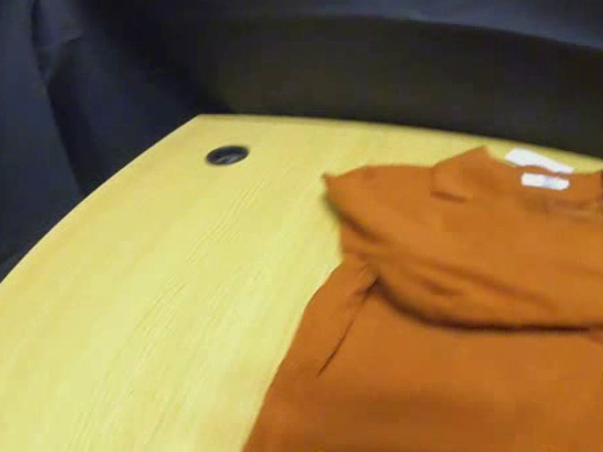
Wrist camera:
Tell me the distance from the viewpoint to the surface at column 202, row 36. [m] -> 0.508 m
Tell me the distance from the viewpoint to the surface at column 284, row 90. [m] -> 0.566 m
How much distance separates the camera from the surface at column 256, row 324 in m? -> 0.307 m
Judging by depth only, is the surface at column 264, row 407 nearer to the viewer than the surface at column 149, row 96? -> yes
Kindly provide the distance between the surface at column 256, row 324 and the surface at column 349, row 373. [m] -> 0.087 m
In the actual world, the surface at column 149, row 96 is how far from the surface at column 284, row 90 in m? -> 0.195 m
